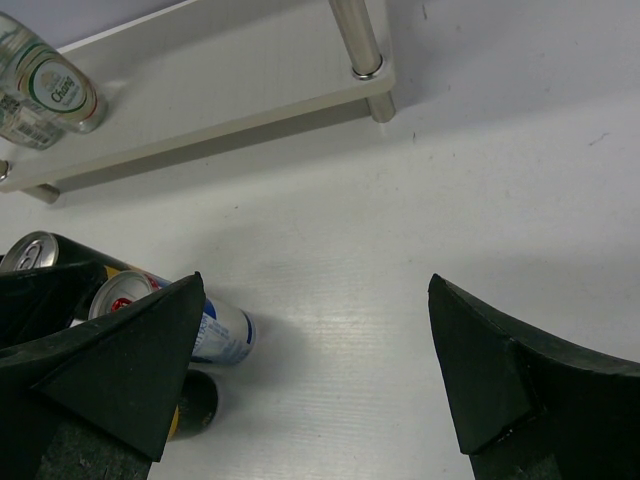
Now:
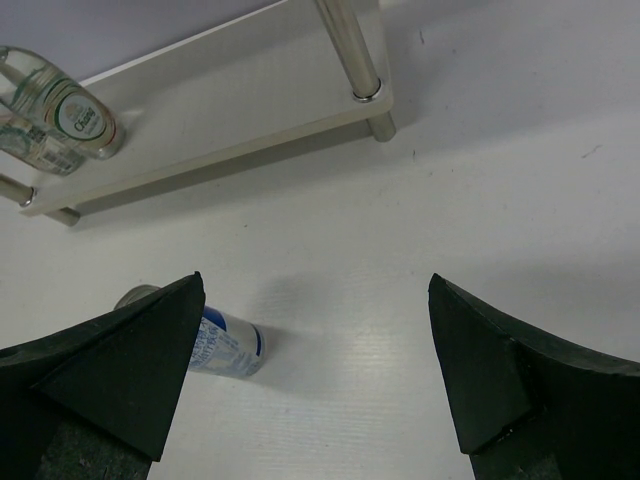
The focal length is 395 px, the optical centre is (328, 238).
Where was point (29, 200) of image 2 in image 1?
[4, 175]
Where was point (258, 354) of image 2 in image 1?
[249, 342]
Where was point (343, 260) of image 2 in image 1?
[338, 246]
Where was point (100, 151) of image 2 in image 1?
[80, 124]
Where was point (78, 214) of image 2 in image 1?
[58, 191]
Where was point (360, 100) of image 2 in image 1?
[360, 77]
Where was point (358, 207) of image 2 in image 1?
[354, 191]
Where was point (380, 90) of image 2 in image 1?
[381, 67]
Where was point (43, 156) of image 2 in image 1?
[18, 128]
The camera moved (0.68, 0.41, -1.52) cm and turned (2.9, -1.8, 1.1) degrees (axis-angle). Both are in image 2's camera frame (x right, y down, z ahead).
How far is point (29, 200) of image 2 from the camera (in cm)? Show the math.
Match in image 1: (4, 175)
Lens distortion: small
Without the rotation = (4, 175) rotated by (-2.9, 1.8, -1.1) degrees = (25, 203)
Disparity in x = 25 - 29 = -4 px, too small to triangulate
Depth by eye ~ 50.0 cm
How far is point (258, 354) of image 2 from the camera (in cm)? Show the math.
Match in image 1: (249, 342)
Lens distortion: small
Without the rotation = (249, 342) rotated by (-2.9, 1.8, -1.1) degrees = (263, 364)
Disparity in y = 364 - 354 = 10 px
Pixels from centre = 364 - 238 = 126 px
Depth = (focal length * move down - pixels from centre * move ahead) / disparity = (395 * 0.41 - 126 * (-1.52)) / 10 = (161.95 - (-191.52)) / 10 = 353.47 / 10 = 35.3 cm
